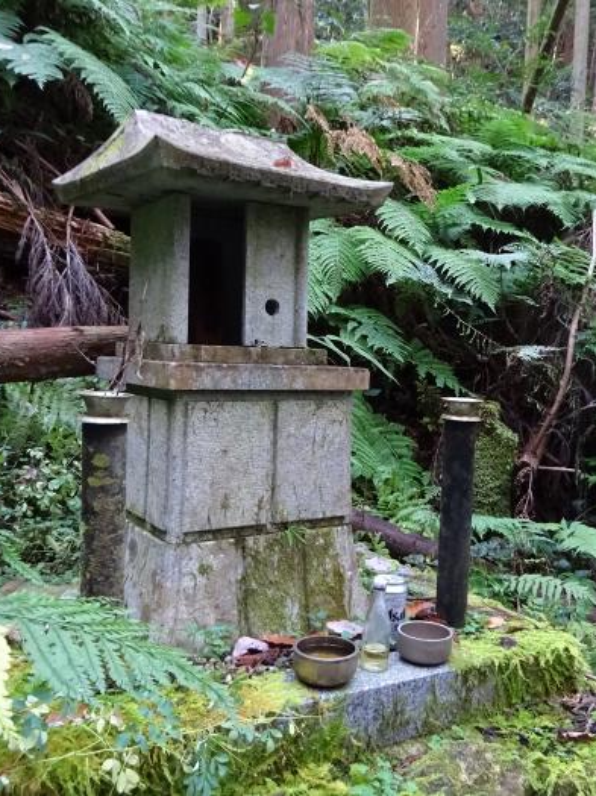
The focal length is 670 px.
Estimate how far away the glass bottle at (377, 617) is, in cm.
241.6
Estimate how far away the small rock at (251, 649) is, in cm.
237.1
